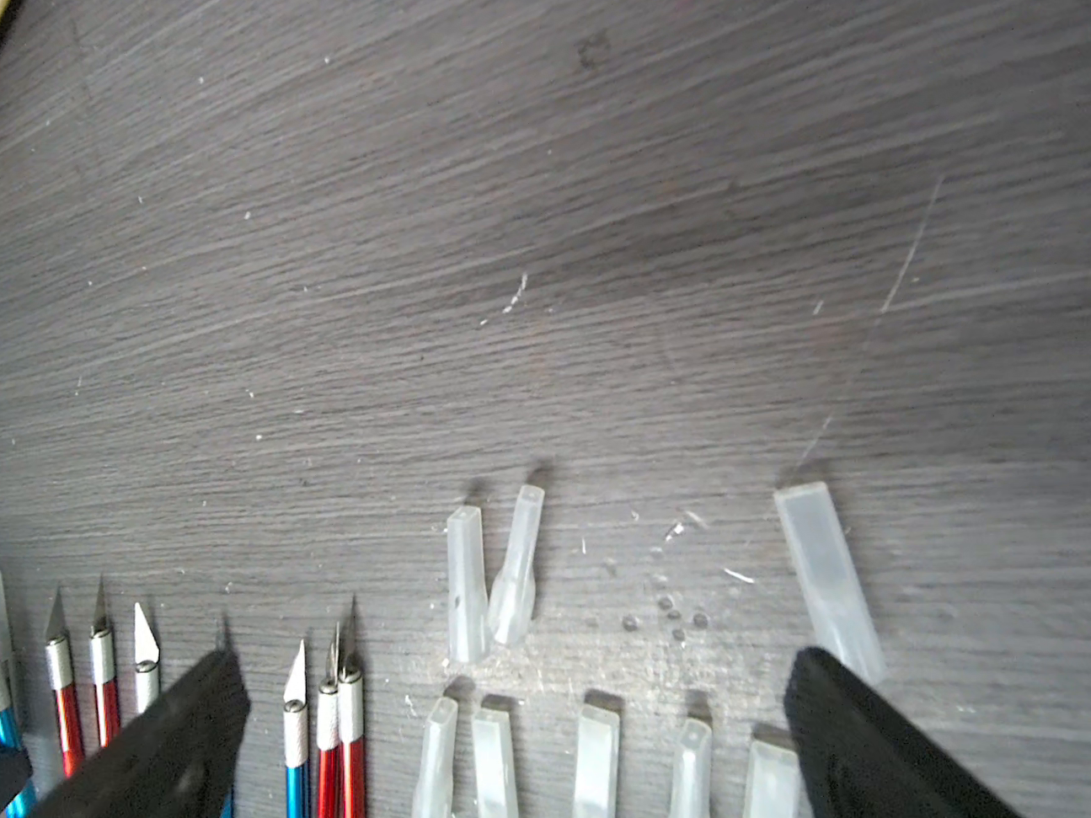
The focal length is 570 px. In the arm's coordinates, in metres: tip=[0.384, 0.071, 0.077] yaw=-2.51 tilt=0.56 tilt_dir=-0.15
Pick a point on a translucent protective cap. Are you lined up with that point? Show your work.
Translucent protective cap: at (434, 786)
Spot straight below the gripper: (631, 535)
Offset right in the image ≈ -0.060 m
Offset up in the image ≈ -0.085 m
Image right, in the arm's axes = (cos(yaw), sin(yaw)) = (cos(-2.51), sin(-2.51)) = (-0.807, -0.590)
Image up, in the arm's axes = (-sin(yaw), cos(yaw)) = (0.590, -0.807)
Move = offset right * image right + offset up * image up = -0.060 * (-0.807, -0.590) + (-0.085) * (0.590, -0.807) = (-0.002, 0.104) m
Goal = tip + move = (0.384, 0.071) + (-0.002, 0.104) = (0.382, 0.175) m
Distance to move = sqrt((-0.002)^2 + 0.104^2) = 0.104 m
Lined up (within 0.02 m)? 0.104 >= 0.02, so no
